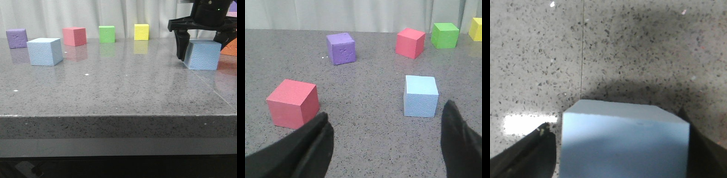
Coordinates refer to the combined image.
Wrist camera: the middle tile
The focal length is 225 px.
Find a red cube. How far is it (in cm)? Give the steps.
Pixel: (293, 103)
Opposite edges: (267, 99), (318, 108)
Size in the image = sqrt((318 - 267)**2 + (108 - 99)**2) = 52 px
Real size ~ 9.2 cm
Distance from the camera = focal length * real size / size in the image = 225 * 9.2 / 52 = 39.8 cm
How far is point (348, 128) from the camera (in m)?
0.412
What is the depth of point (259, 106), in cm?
44.5
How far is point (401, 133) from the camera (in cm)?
40.9
